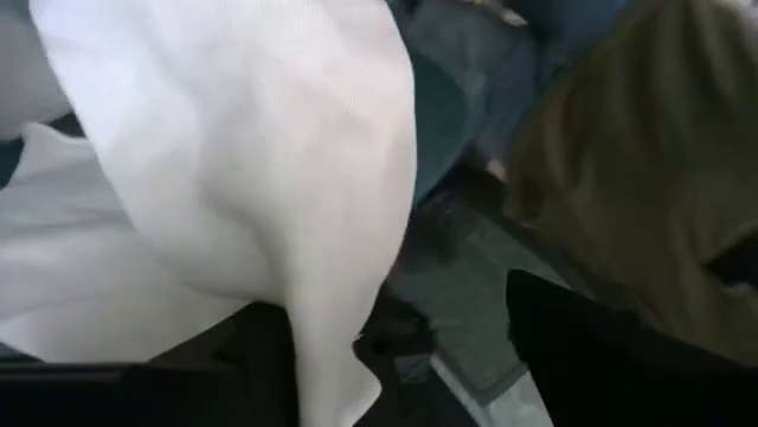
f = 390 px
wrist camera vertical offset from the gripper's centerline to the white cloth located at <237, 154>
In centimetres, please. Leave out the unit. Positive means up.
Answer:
+3.9
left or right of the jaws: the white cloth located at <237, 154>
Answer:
left
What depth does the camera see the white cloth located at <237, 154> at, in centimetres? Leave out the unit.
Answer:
8.6
